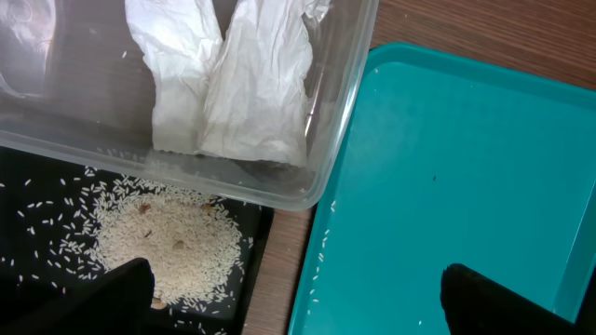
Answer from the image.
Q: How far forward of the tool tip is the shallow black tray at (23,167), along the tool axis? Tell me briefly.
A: Approximately 178 millimeters.
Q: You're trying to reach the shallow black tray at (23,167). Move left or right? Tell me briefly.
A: Left, that's it.
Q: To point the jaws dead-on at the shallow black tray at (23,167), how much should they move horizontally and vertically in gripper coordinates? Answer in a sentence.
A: You'd move 255 millimeters left and 49 millimeters down.
